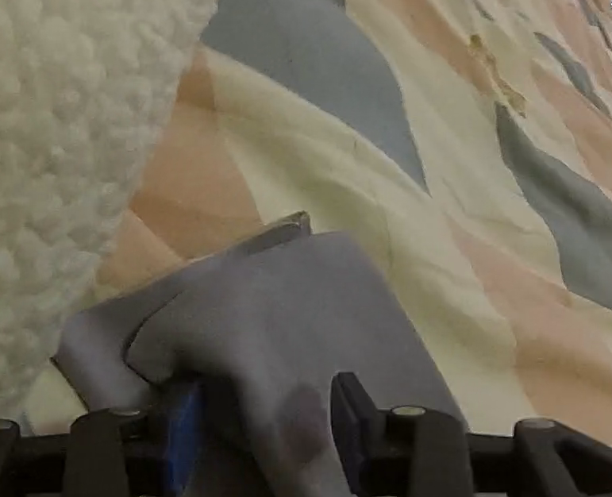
Q: Measure the straight-line distance from the spot at x=77, y=491 to the spot at x=165, y=41. Measure in m. Round it.
A: approximately 0.10 m
Q: Let me know whether the spot at x=236, y=75 is farther from the camera than 0.43 m.
A: no
Q: Distance of the spot at x=165, y=41 from the lens (m)? Round it.
A: approximately 0.13 m
Q: How far back from the lens is the spot at x=107, y=392 (m)? Round it.
A: approximately 0.14 m
Q: Which is nearer to us in this shot, the spot at x=545, y=176 or the spot at x=249, y=450?
A: the spot at x=249, y=450
Q: When you look at this picture and think about how far things are from the camera, which would you say is nearer, the spot at x=132, y=52 or the spot at x=77, y=491?
A: the spot at x=77, y=491
Q: How long would a straight line from the spot at x=236, y=75 to the spot at x=107, y=392 be (m)? Round it.
A: approximately 0.14 m
